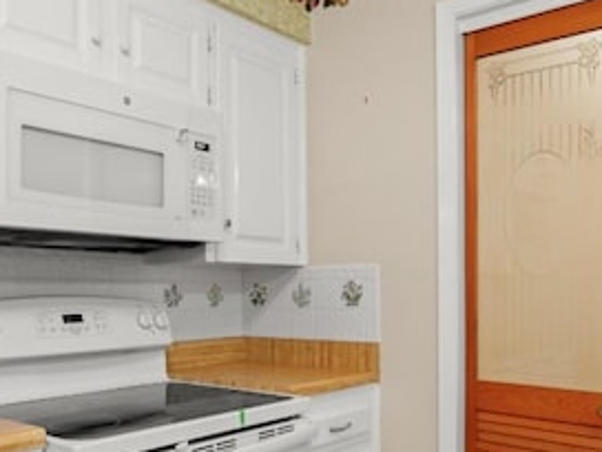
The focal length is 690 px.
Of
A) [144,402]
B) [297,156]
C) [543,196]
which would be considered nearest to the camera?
[144,402]

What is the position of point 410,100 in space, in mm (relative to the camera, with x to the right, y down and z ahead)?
(360, -418, 2452)

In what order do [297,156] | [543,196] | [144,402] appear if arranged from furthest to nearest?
1. [297,156]
2. [543,196]
3. [144,402]

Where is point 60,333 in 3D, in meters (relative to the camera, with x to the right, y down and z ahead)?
(-0.69, 0.31, 1.90)

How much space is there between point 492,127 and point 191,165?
990mm

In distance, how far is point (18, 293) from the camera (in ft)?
6.39

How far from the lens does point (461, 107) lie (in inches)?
94.4

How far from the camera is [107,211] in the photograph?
5.93ft

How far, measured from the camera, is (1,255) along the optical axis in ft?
6.27

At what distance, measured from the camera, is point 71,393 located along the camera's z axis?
1.93 metres

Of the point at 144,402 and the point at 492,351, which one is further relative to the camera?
the point at 492,351

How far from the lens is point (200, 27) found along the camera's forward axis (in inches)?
87.8

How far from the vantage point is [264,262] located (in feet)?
8.01

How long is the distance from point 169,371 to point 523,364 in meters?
1.18

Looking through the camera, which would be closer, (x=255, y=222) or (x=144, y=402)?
(x=144, y=402)

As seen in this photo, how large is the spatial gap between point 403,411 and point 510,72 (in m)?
1.16

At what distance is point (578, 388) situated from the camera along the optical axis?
7.00 feet

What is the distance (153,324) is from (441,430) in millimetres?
1002

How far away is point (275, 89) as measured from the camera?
2.55 m

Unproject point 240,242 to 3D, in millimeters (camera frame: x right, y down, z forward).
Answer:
(-213, 60, 2329)

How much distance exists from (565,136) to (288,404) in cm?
117

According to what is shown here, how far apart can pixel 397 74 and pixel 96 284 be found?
1256mm

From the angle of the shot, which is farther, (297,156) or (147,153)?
(297,156)
